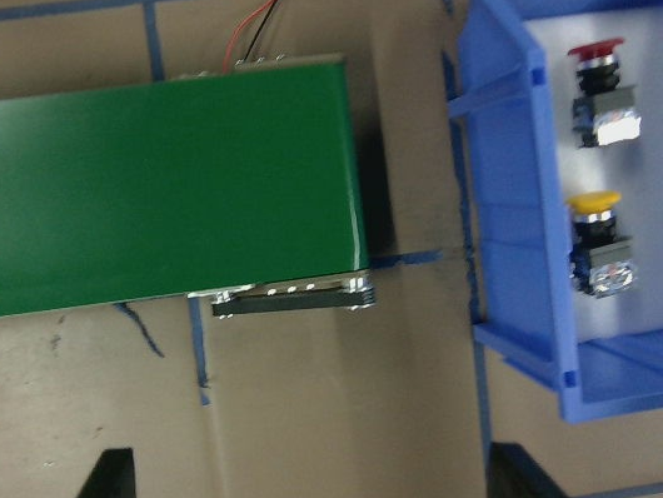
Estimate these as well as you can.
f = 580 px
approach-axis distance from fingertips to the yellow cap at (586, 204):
287mm
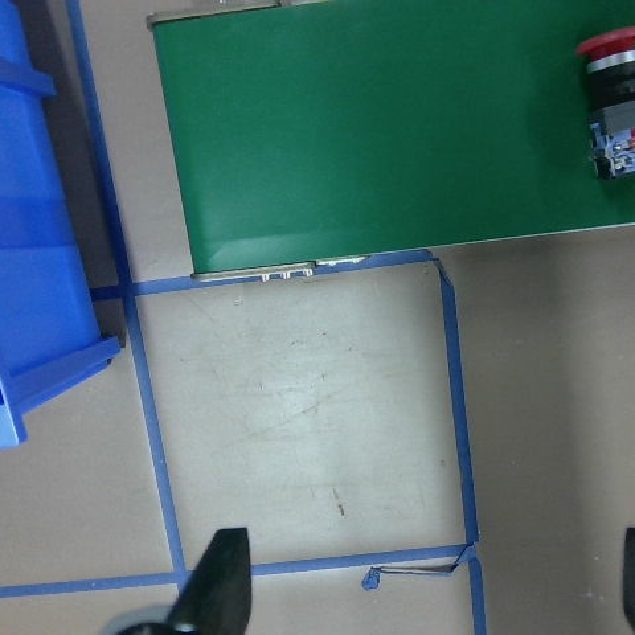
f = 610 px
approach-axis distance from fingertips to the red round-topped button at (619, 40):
204mm
